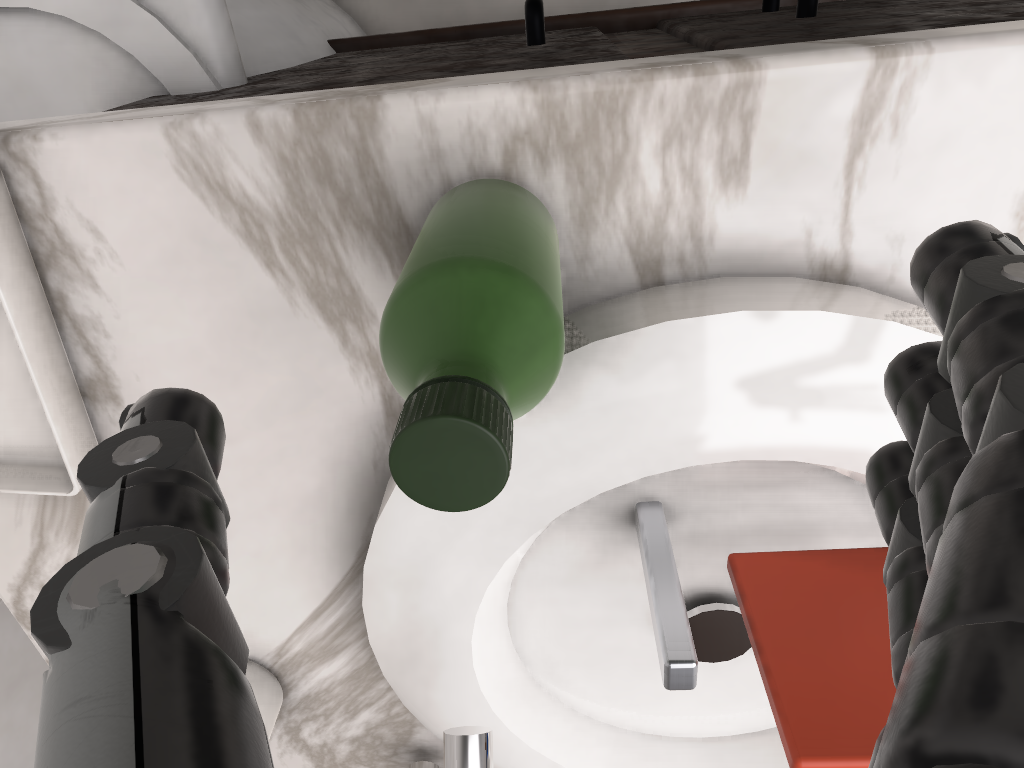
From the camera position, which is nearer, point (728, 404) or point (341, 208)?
point (728, 404)

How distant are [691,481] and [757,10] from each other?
68.7 cm

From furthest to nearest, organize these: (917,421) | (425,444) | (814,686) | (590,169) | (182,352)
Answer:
1. (182,352)
2. (590,169)
3. (814,686)
4. (425,444)
5. (917,421)

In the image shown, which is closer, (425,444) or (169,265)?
(425,444)

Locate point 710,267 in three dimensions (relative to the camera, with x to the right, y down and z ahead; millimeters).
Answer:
(101, -59, 340)

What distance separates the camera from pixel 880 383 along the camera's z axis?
1.009ft

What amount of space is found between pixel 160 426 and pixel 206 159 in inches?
9.61

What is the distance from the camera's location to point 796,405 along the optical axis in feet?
1.009

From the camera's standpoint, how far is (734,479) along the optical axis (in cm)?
36.8

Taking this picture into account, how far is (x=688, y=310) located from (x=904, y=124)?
0.125 meters

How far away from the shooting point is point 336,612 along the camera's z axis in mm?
487

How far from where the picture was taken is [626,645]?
1.454 ft

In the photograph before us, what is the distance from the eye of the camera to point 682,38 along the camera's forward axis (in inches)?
26.55

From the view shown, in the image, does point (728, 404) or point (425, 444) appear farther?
point (728, 404)

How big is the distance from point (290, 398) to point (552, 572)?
188 mm

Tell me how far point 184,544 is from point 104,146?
0.303m

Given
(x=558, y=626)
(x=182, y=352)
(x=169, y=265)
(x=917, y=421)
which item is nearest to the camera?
(x=917, y=421)

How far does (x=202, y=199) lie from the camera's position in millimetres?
332

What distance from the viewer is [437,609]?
0.388m

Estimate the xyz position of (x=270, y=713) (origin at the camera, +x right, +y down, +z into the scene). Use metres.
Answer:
(-0.183, 0.249, 0.507)

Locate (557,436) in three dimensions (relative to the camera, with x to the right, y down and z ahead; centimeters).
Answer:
(2.2, 2.6, 32.6)

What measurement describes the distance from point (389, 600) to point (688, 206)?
27.8cm

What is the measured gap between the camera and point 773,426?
0.313 meters
